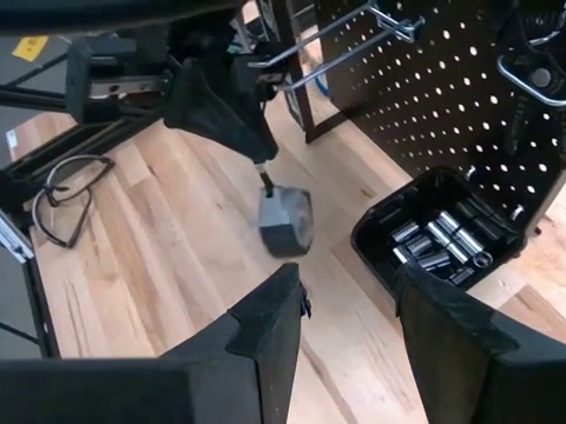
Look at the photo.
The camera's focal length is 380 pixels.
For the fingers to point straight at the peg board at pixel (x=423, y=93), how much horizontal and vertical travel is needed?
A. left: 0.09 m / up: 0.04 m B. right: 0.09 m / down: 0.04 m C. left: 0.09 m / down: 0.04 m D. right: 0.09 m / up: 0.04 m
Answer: D
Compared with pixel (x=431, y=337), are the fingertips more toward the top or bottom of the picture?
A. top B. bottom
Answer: A
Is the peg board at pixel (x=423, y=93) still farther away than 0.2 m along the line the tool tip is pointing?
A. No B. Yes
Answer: B
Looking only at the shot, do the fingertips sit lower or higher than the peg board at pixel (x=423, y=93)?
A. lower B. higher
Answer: A
